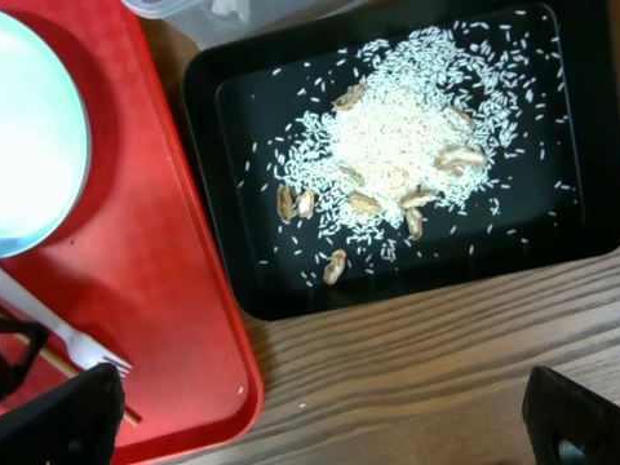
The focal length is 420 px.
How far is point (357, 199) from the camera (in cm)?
31.0
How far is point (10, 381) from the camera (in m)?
0.266
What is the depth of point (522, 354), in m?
0.321
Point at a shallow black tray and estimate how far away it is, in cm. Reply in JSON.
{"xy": [242, 103], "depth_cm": 30.9}
